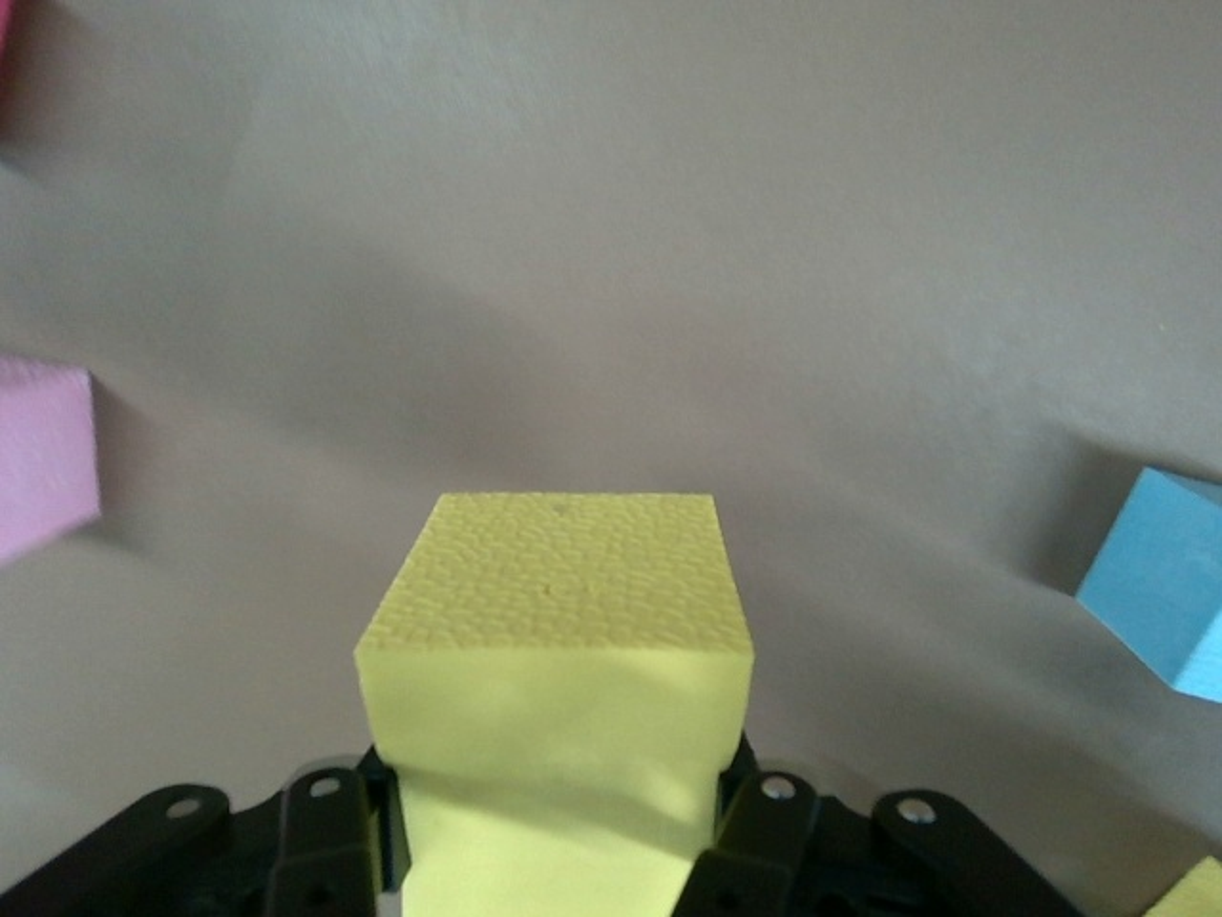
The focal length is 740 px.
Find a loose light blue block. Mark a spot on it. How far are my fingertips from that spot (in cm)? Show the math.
Where the fingertips would meet: pixel (570, 746), depth: about 16.4 cm
Loose light blue block: pixel (1165, 602), depth: about 25.4 cm
Forward = object depth - fingertip depth = 25.4 - 16.4 = 9.0 cm
Right of the fingertips: about 20.0 cm
Down from the fingertips: about -1.5 cm
Distance = sqrt(forward^2 + right^2 + down^2) = sqrt(9.0^2 + 20.0^2 + (-1.5)^2) = 22.0 cm
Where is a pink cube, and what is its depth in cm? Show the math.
Location: (39, 459)
Opposite edges: (50, 365), (50, 539)
Size in pixels = 539 - 365 = 174 px
Physical size: about 6.8 cm
Distance from the camera = focal length * physical size / size in pixels = 740 * 6.8 / 174 = 28.9 cm
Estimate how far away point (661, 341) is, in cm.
27.6
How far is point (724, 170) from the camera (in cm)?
25.7
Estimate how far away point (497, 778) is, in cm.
11.9
